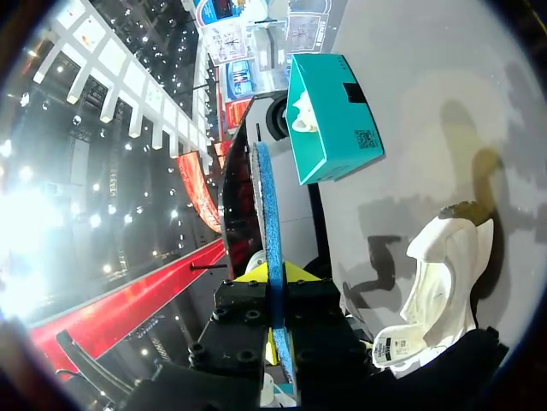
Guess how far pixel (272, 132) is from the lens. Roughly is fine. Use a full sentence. The camera sees pixel (272, 132) at a depth of 2.7 m.
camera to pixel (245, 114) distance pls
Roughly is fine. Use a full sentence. The distance between the lens and pixel (245, 114) is 2.7 m.
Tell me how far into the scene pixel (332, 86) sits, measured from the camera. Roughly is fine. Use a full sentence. In this image, the depth of pixel (332, 86) is roughly 0.3 m.
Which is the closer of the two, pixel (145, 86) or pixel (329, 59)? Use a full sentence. When pixel (145, 86) and pixel (329, 59) are compared by distance to the camera, the closer is pixel (329, 59).
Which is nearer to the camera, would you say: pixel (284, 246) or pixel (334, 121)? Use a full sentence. Between pixel (284, 246) and pixel (334, 121), the lens is nearest to pixel (334, 121).
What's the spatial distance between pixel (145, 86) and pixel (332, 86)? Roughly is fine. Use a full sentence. The direct distance between pixel (145, 86) and pixel (332, 86) works out to 7.0 m.
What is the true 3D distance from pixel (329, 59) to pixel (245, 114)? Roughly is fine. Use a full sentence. Between pixel (329, 59) and pixel (245, 114), the distance is 2.7 m.
